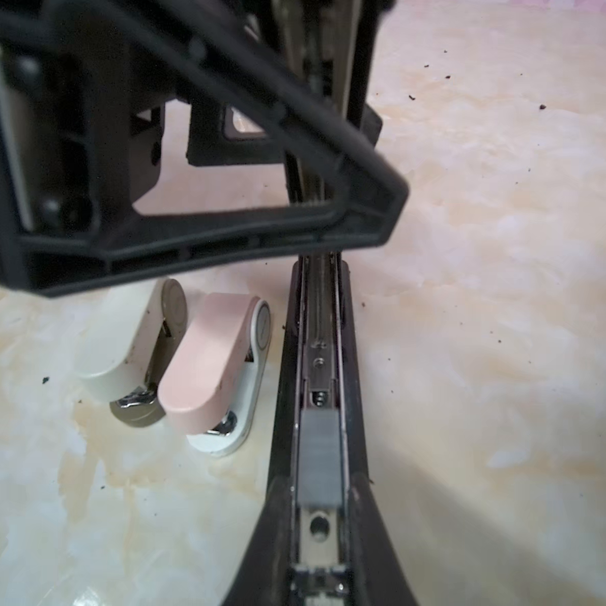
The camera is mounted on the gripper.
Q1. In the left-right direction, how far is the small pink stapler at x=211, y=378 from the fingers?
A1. Left by 1.4 inches

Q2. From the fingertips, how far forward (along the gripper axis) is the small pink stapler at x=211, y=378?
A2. Around 1.5 inches

